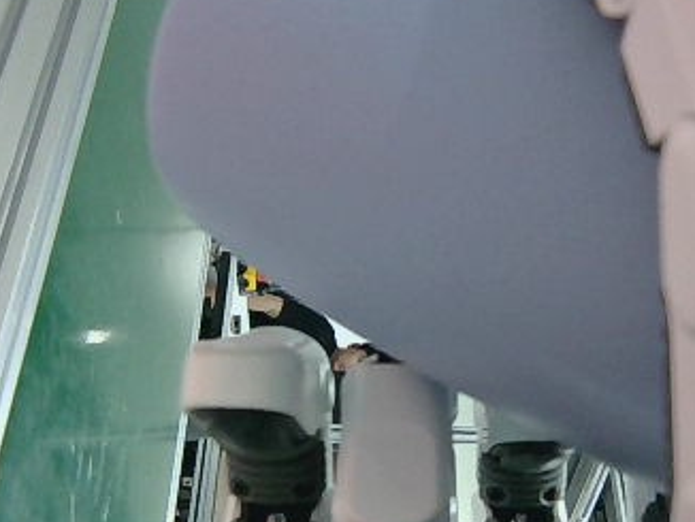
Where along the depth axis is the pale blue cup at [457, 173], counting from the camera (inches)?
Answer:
4.6 inches
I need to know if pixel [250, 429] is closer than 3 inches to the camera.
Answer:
Nope
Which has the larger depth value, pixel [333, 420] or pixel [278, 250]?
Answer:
Pixel [333, 420]
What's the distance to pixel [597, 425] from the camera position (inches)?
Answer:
4.9 inches
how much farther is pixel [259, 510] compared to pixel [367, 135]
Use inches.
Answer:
1.9 inches
